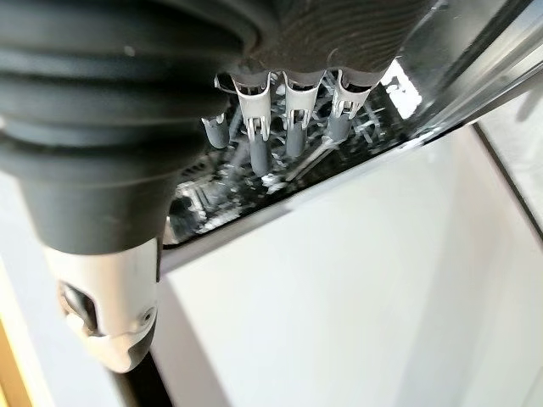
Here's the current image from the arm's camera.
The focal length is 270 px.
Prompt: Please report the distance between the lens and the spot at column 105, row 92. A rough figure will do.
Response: Close to 2 in.

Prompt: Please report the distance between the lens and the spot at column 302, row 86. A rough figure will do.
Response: Close to 5 in.

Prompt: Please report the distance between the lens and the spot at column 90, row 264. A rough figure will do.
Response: Close to 3 in.

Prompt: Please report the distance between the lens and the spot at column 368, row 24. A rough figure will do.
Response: Close to 3 in.

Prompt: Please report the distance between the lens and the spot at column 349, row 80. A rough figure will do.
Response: Close to 4 in.

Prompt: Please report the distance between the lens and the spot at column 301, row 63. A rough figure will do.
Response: Close to 3 in.

